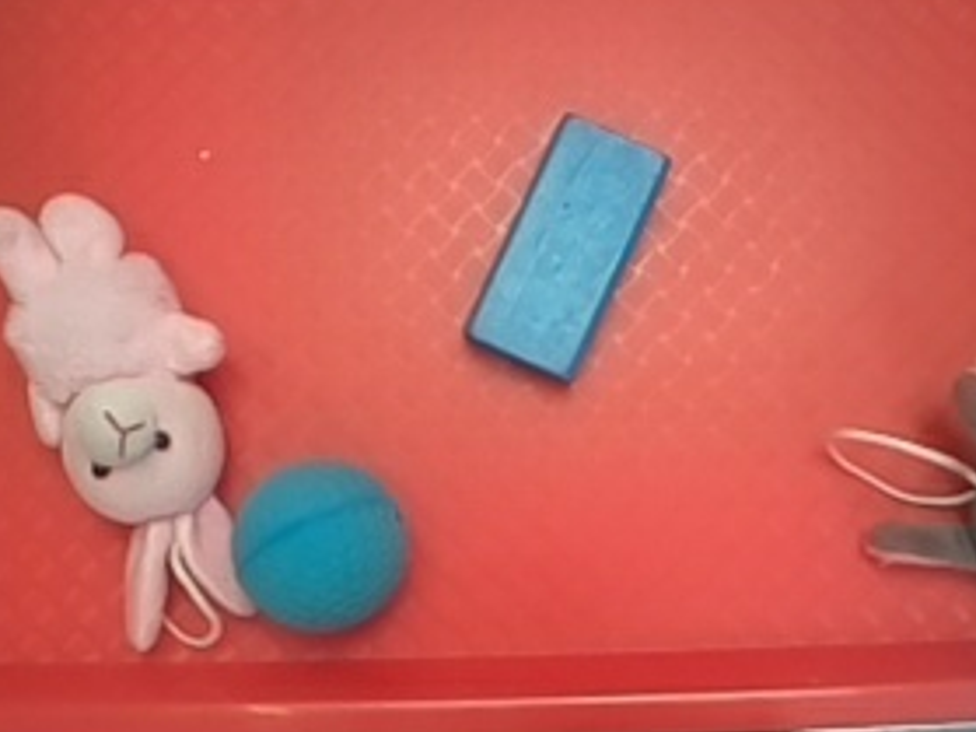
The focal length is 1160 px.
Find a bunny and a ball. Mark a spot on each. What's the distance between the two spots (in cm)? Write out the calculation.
Bunny: pixel (120, 394), depth: about 25.8 cm
Ball: pixel (327, 548), depth: about 25.0 cm
Gap across the image: about 5.9 cm
Depth gap = 25.8 - 25.0 = 0.8 cm
Distance = sqrt(gap across the image^2 + depth gap^2) = sqrt(5.9^2 + 0.8^2) = 6.0 cm
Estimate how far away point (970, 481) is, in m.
0.285
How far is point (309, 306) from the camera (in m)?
0.290
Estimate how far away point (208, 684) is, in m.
0.274
